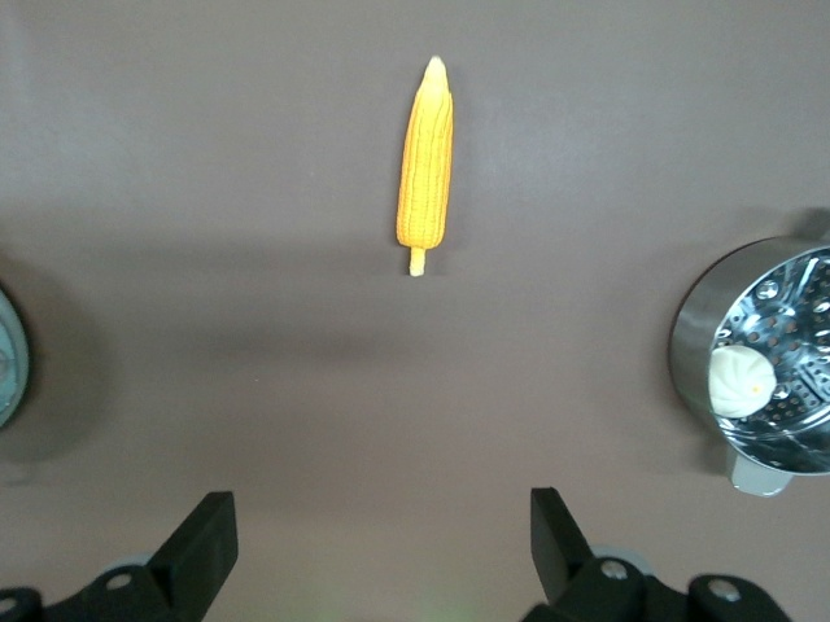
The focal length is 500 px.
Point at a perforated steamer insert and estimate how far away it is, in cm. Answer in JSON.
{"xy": [803, 369], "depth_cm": 56.0}
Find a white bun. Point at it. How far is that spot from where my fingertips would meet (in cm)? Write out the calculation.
Where the fingertips would meet: at (385, 495), depth: about 16.4 cm
White bun: at (739, 381), depth: about 52.1 cm
Forward = object depth - fingertip depth = 52.1 - 16.4 = 35.7 cm
Right of the fingertips: about 34.7 cm
Down from the fingertips: about 1.2 cm
Straight-line distance = sqrt(forward^2 + right^2 + down^2) = sqrt(35.7^2 + 34.7^2 + 1.2^2) = 49.8 cm
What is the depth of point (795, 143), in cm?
50.3
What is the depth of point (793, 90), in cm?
49.1
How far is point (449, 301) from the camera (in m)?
0.550
